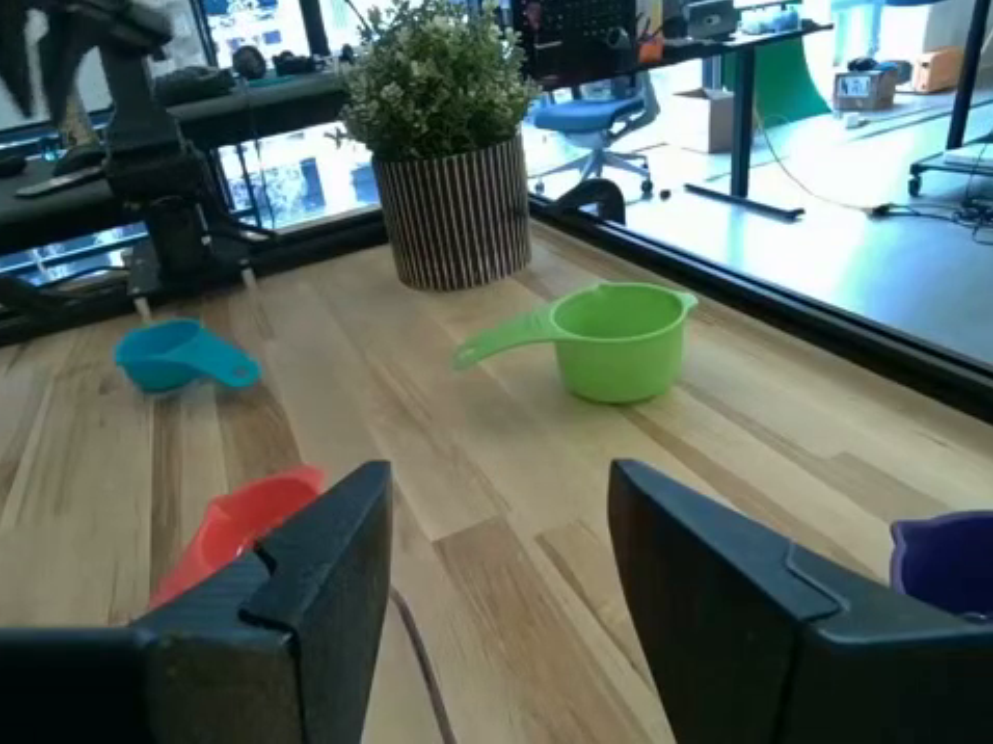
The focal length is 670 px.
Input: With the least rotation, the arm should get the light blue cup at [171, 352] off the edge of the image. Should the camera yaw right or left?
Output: right
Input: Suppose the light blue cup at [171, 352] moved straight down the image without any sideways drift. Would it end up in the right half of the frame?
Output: no
